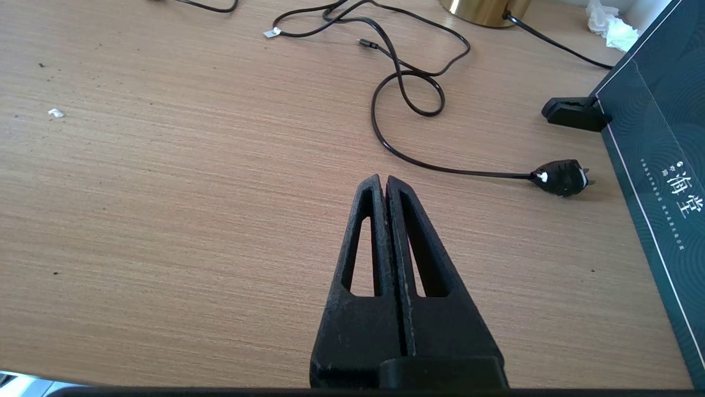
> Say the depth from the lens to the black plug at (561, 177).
30.9 cm.
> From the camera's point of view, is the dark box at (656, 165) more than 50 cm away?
No.
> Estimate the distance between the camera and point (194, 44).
36.1 cm.
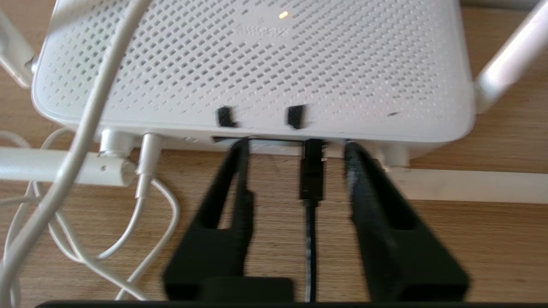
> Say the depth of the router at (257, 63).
12.6 cm.
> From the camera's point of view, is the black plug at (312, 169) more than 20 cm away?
No.
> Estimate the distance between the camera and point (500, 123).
17.2 cm.
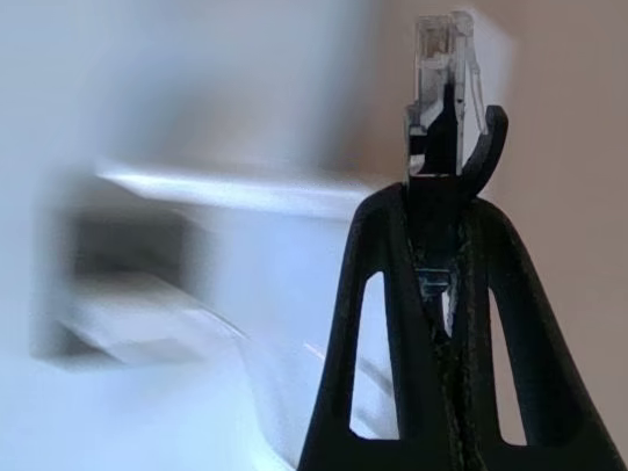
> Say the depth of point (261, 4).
47.9 cm.
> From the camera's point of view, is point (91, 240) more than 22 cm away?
Yes.
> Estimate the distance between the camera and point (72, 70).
42.4 cm.
